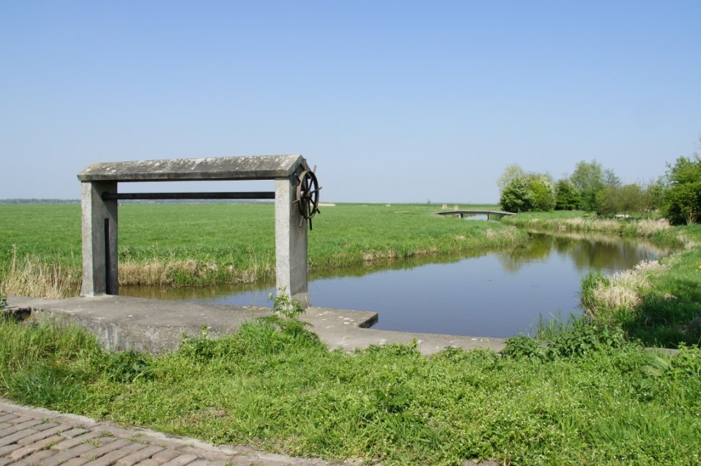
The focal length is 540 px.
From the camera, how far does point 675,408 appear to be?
3.76m

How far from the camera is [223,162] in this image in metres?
7.48

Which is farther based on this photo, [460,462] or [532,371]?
[532,371]

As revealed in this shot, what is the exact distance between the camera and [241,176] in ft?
24.0

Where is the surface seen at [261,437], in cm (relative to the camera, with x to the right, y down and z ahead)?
(-62, 143, 381)

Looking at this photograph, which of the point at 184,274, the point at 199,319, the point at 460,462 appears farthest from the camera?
the point at 184,274

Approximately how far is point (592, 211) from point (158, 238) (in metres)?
45.2

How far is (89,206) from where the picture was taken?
8.50m

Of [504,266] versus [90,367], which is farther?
[504,266]

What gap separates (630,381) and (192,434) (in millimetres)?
3358

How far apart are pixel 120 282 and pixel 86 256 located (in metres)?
7.83

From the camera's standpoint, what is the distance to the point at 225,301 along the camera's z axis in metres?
14.1

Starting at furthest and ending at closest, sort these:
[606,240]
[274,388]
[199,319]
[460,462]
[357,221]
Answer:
[357,221] > [606,240] > [199,319] > [274,388] > [460,462]

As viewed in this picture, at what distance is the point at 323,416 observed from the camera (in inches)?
152

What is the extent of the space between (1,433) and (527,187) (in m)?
71.9

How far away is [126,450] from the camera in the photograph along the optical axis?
3620 mm

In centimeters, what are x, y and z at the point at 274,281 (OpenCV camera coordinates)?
(-239, 154, 1719)

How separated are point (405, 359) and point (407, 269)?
1641 centimetres

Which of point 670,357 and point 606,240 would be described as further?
point 606,240

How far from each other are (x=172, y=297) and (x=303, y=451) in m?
11.9

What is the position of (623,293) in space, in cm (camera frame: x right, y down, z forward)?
(567, 125, 1129)

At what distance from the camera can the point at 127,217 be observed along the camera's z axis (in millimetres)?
48149

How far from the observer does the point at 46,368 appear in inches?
198
